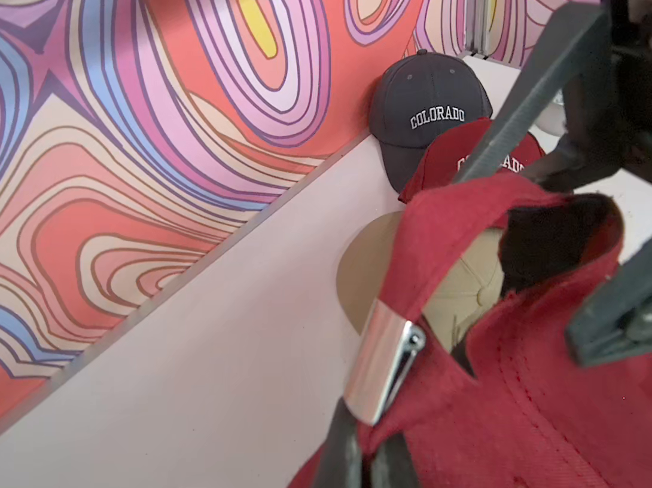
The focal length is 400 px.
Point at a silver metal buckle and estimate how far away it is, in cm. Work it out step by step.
Pixel: (392, 344)
Edge pixels: (358, 353), (403, 379)
Apparent span = sqrt((403 - 358)^2 + (379 - 353)^2) = 52 px
True span ≈ 1.1 cm
Depth = focal length * true span / apparent span = 400 * 1.1 / 52 = 8.5 cm
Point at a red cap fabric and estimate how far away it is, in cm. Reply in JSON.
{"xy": [456, 143], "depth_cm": 49.5}
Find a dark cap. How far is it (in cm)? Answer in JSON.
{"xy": [427, 93], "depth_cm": 57.8}
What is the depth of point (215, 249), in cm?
58.8
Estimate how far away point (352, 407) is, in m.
0.082
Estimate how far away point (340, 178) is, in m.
0.624
